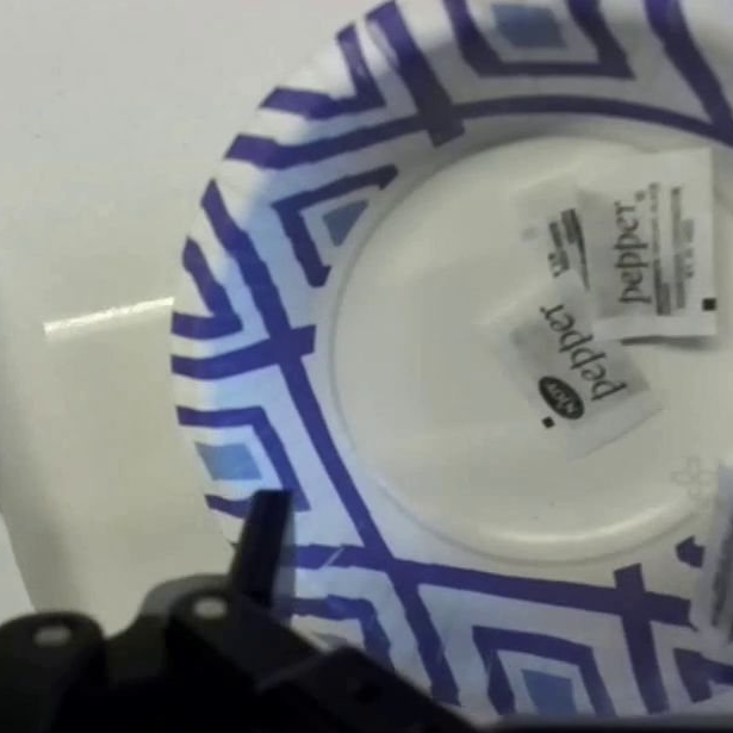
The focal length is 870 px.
Prompt: Reading the photo left to right like a line of English text, do you come to the white printed packet @ 576,377 before or after the photo's centre?
Response: after

Prompt: Which side border of the image, right or left, has more space between it and the white plate @ 502,556?
Response: left

